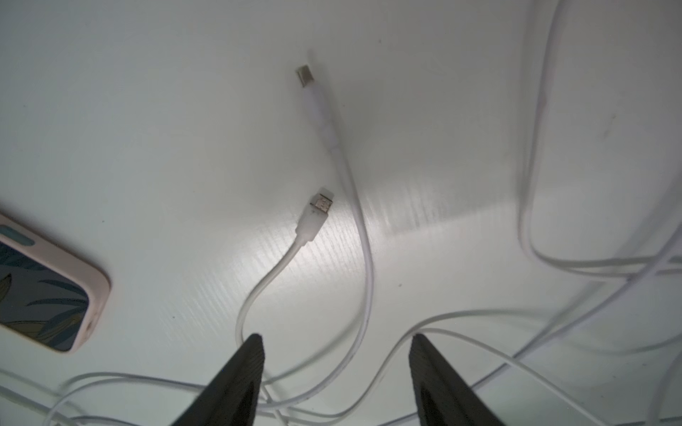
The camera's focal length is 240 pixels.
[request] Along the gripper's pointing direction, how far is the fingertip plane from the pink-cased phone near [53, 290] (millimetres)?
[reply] around 45 mm
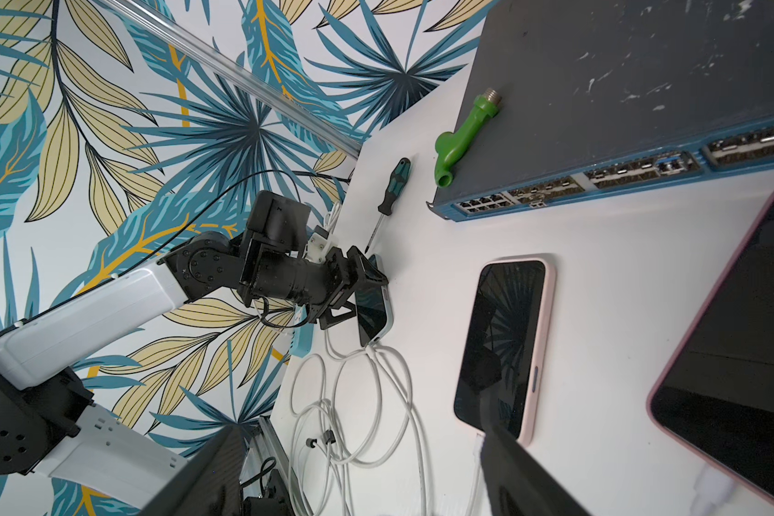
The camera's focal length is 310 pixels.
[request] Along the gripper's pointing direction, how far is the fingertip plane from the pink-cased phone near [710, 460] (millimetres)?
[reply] around 39 mm
